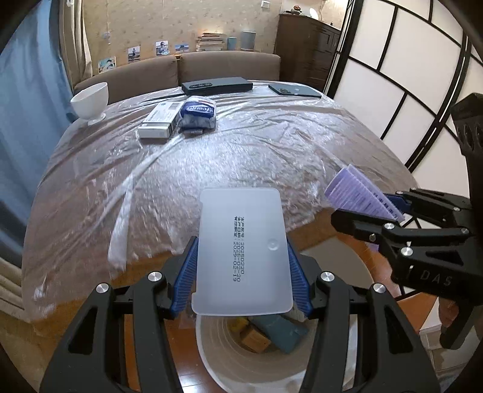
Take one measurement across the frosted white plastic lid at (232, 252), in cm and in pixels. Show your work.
Physical size ~ 5.1 cm
Endpoints: (197, 252), (288, 252)
Size in pixels = 288 - 197 = 91 px
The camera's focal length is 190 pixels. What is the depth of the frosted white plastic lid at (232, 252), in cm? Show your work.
Distance = focal length * physical size / size in pixels = 190 * 5.1 / 91 = 10.6 cm
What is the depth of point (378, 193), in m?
0.12
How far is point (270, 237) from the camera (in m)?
0.11
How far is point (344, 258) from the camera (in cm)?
16.3
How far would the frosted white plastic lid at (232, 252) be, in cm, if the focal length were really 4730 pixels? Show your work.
Distance = focal length * physical size / size in pixels = 4730 * 5.1 / 91 = 265.1 cm
